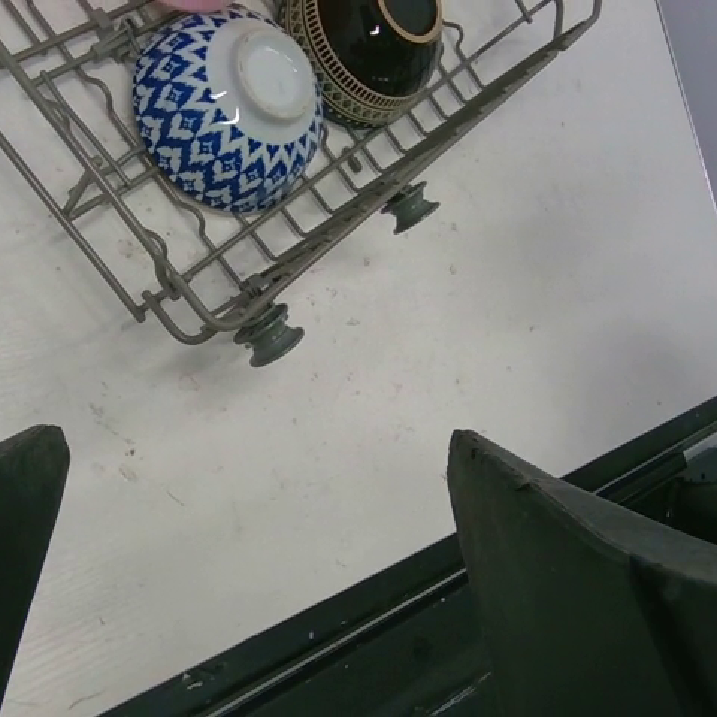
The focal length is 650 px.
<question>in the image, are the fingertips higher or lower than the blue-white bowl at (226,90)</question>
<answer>In the image, the fingertips appear lower than the blue-white bowl at (226,90).</answer>
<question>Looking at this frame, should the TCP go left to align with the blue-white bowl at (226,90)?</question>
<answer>yep</answer>
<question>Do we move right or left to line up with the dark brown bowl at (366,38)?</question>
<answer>For the dark brown bowl at (366,38), it's right.</answer>
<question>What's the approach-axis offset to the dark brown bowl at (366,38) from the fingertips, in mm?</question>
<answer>Close to 314 millimetres.</answer>
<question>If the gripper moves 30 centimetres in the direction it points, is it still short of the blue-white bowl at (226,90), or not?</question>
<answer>nope</answer>
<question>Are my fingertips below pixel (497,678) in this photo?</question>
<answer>Nope.</answer>
